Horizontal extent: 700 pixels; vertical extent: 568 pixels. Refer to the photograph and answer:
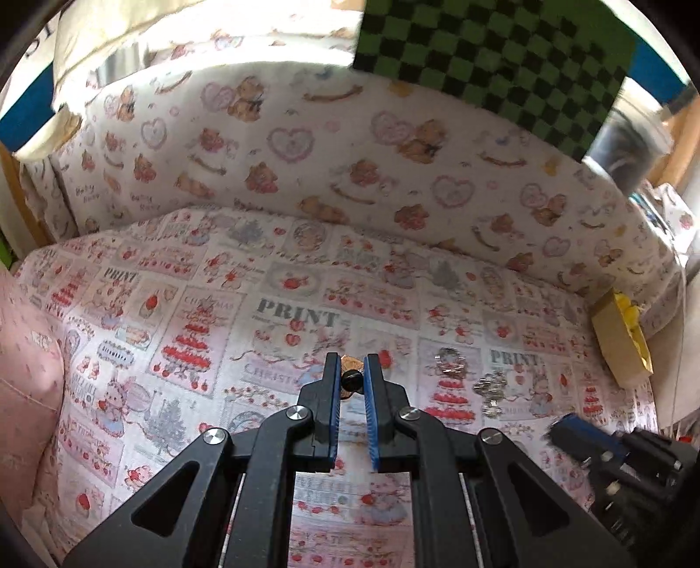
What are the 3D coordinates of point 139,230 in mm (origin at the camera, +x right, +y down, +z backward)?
(-219, -65, -214)

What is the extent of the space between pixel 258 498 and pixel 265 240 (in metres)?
0.20

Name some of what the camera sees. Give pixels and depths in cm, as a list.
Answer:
- patterned cloth (306, 280): 19.2 cm

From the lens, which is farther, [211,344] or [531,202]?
[531,202]

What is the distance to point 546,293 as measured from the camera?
0.24m

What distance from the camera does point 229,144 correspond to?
0.585ft

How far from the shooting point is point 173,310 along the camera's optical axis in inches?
6.38

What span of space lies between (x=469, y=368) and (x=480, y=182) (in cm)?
14.3

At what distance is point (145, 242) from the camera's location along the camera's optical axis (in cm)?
20.2

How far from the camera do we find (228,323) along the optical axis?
0.525 ft

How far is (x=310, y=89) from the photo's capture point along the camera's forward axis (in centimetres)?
14.1

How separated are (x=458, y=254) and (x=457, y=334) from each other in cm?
8.9

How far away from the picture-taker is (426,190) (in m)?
0.20

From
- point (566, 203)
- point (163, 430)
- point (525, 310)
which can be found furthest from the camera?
point (525, 310)

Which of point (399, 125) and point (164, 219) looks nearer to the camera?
point (399, 125)

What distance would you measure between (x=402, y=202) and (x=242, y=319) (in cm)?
15.2

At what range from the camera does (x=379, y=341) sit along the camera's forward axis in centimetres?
17.3

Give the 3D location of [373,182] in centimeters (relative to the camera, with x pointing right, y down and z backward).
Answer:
(2.0, -8.5, -19.7)
